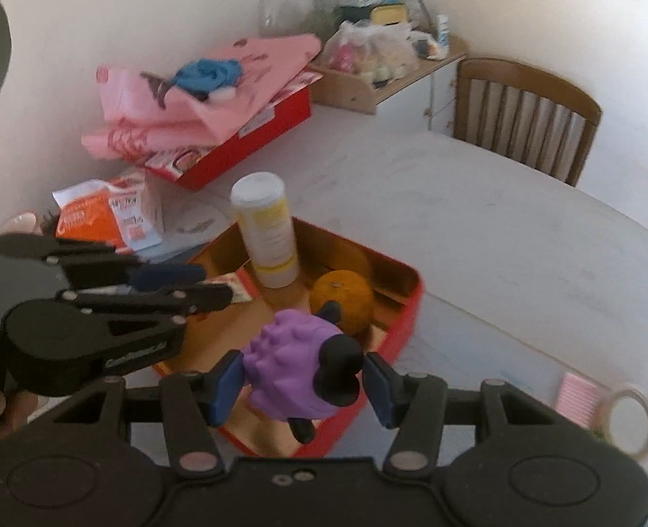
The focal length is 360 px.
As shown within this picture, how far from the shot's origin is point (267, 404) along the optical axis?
5.14 inches

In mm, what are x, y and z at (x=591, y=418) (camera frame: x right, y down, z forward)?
(231, 128, 219)

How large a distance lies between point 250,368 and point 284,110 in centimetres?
52.0

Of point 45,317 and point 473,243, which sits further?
point 473,243

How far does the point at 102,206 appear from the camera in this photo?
359 millimetres

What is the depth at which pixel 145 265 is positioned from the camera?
0.663 ft

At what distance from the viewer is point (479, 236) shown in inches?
14.98

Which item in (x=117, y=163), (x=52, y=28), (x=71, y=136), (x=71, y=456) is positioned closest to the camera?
(x=71, y=456)

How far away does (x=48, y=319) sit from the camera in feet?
0.365

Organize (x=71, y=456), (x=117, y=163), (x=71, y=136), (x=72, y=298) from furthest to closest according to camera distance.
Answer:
(x=117, y=163) → (x=71, y=136) → (x=72, y=298) → (x=71, y=456)

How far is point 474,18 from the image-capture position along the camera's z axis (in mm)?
820

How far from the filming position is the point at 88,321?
0.125m

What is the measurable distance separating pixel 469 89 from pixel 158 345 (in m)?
1.080

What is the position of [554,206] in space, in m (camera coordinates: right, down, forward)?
(0.313, -0.080, 0.407)

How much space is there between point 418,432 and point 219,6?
81.6 cm

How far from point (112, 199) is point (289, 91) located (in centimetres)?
27.0

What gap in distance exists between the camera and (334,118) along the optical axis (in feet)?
1.993

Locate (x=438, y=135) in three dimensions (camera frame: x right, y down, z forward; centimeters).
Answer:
(19.0, -21.0, 54.0)

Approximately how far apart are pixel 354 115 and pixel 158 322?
1.859 feet

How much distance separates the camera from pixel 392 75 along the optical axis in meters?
0.659

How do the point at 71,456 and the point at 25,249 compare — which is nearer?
the point at 71,456

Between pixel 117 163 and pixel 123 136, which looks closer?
pixel 123 136

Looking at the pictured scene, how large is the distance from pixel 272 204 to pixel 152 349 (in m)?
0.161
